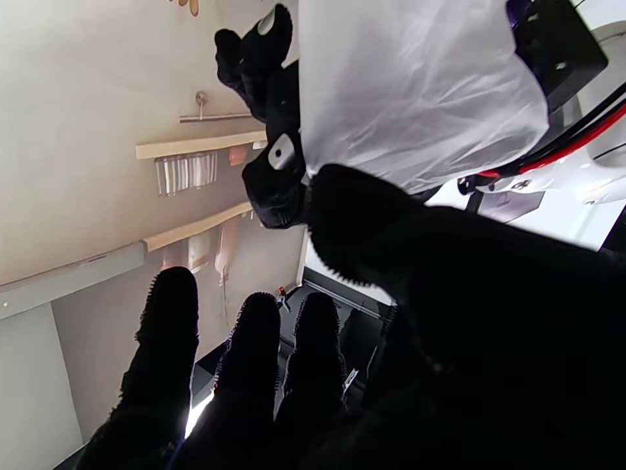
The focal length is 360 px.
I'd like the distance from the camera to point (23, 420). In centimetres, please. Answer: Approximately 62.3cm.
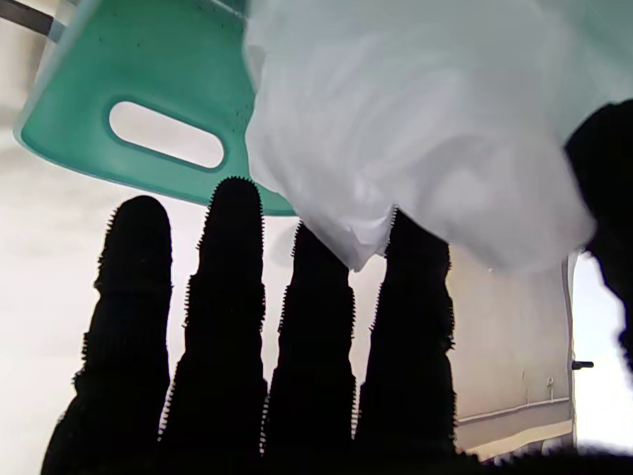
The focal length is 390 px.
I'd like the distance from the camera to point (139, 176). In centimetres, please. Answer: Approximately 24.0cm.
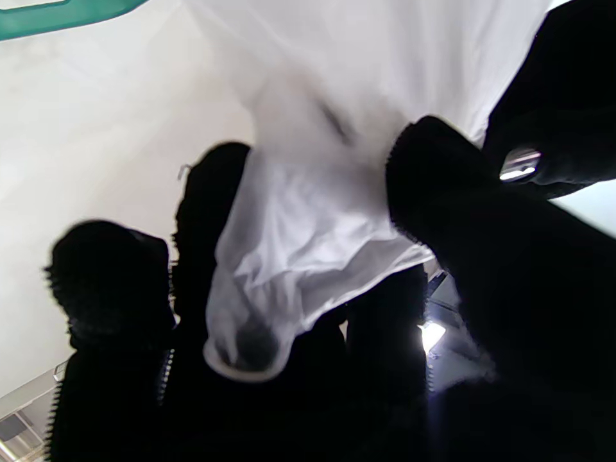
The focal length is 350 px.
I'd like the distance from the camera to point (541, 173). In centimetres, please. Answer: Approximately 11.8cm.
